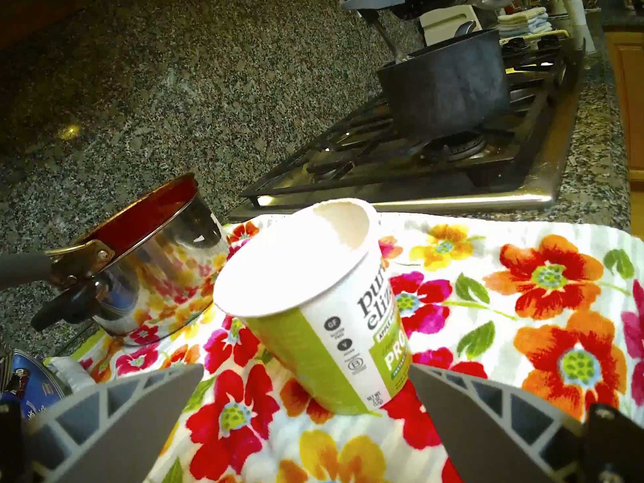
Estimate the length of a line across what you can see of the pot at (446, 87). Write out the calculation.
Real size ≈ 13.2 cm
Edges: (389, 108), (504, 69)
Size in the image = √((504 - 389)² + (108 - 69)²) = 121 px
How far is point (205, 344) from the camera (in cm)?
29.7
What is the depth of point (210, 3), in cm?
55.9
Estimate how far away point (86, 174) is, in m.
0.479
